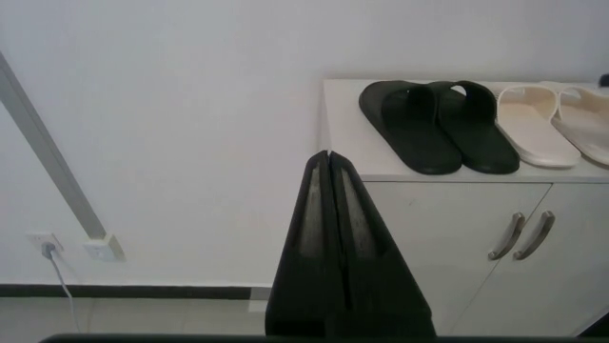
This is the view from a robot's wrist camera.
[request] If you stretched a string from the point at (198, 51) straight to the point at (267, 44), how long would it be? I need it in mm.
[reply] Roughly 101 millimeters in a straight line.
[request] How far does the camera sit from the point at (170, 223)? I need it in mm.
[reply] Estimated at 656 millimeters.
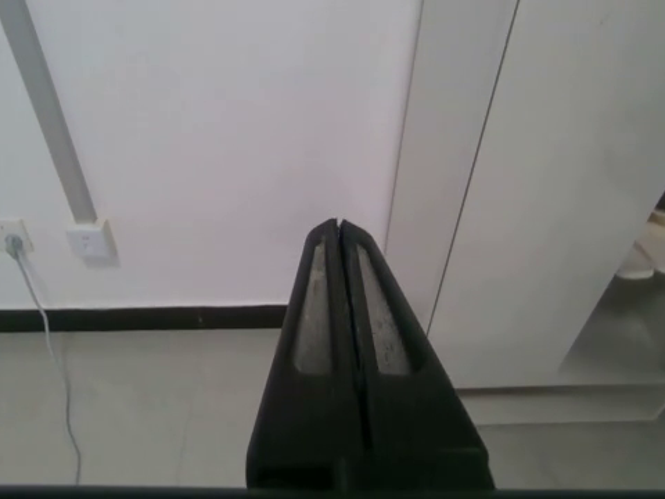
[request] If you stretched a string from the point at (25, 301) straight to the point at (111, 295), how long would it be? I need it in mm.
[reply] Roughly 151 millimeters in a straight line.
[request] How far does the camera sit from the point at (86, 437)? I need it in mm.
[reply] Estimated at 661 millimeters.
